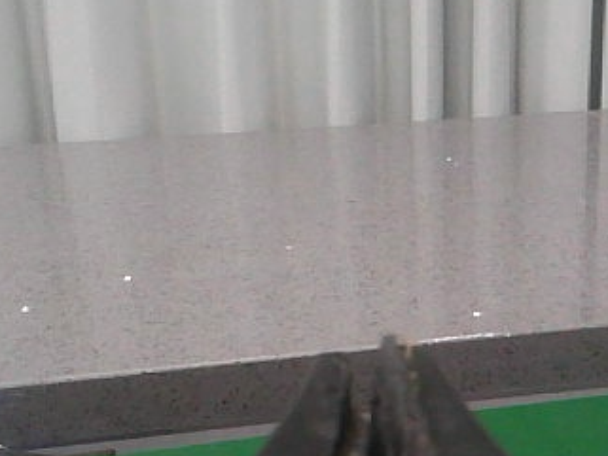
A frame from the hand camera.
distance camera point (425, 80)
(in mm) 1174
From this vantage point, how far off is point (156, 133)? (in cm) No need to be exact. 119
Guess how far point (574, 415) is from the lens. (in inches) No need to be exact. 20
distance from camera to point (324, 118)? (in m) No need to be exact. 1.19
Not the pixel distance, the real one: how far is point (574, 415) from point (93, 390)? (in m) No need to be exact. 0.27
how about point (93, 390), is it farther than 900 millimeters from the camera no
